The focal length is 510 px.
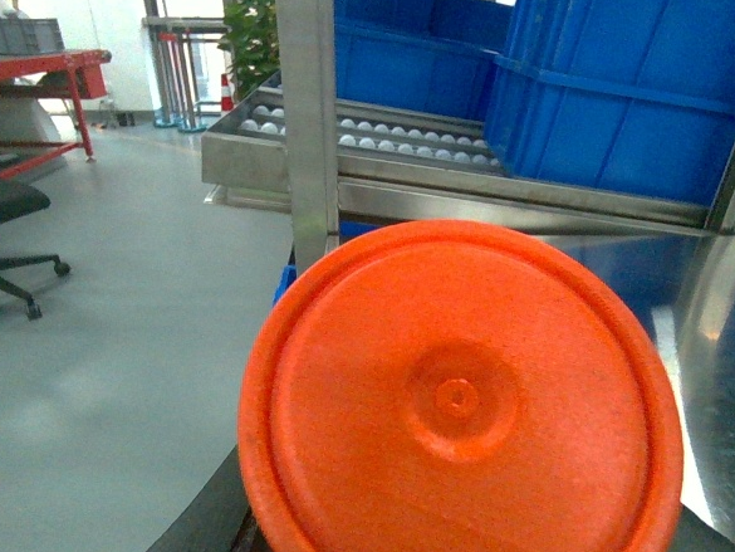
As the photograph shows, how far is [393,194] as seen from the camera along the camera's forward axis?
28.31 inches

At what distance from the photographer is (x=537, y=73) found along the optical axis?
744mm

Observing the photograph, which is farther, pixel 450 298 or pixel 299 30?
pixel 299 30

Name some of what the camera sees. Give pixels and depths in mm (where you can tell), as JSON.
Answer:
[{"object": "office chair", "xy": [13, 203]}, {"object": "capacitor", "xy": [462, 405], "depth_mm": 63}]

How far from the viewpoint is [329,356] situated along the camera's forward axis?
6.3 centimetres

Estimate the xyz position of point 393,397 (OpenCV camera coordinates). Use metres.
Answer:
(0.003, 0.015, 0.063)

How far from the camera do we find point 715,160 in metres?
0.78

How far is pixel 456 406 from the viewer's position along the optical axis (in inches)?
2.49

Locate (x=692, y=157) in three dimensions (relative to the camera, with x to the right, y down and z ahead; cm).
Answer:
(50.5, -18.4, 77.9)

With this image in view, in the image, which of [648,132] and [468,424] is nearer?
[468,424]

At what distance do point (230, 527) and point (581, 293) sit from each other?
55 mm

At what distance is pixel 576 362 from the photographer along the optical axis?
6.3 centimetres

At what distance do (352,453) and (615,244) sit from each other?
2.417 feet

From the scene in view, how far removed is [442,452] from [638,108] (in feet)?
2.74

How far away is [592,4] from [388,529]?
31.81 inches

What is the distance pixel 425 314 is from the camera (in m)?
0.06

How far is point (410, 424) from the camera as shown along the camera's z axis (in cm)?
6.3
